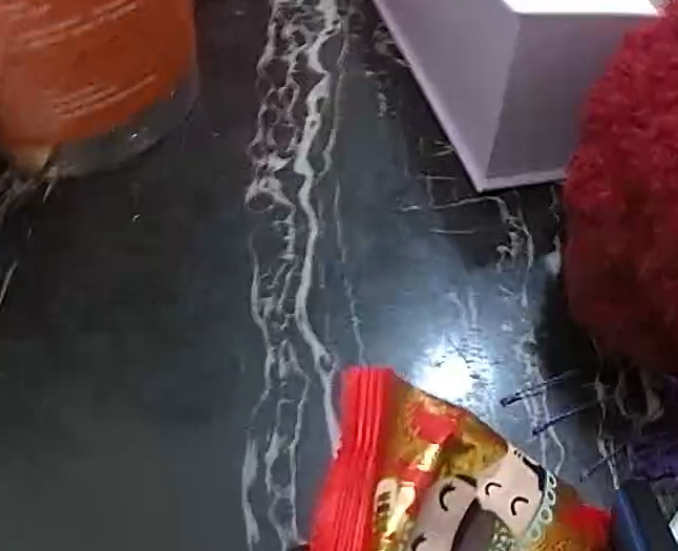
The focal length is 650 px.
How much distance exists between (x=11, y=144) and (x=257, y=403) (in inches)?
4.93

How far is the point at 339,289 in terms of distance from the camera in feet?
0.541

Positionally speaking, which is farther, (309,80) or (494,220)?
(309,80)

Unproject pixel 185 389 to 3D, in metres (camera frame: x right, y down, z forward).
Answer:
(-0.037, 0.026, 0.148)

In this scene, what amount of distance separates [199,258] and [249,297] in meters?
0.020

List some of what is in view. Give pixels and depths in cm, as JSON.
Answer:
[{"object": "red snack packet", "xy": [456, 542], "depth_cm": 8.9}]

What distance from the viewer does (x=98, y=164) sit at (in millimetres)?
198

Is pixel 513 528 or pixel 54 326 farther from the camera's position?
pixel 54 326

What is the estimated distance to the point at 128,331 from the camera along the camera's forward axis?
0.160 m

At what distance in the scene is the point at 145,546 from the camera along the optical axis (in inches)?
4.87

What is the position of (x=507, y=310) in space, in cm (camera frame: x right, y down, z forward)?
(4.2, 0.9, 15.8)

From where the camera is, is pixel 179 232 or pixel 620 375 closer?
pixel 620 375

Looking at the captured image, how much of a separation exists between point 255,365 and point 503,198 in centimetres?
8.7

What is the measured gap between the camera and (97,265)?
6.88 inches

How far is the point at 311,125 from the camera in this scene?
21.0 cm

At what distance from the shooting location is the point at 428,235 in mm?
175

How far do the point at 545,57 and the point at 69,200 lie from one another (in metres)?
0.147

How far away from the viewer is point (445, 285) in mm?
164
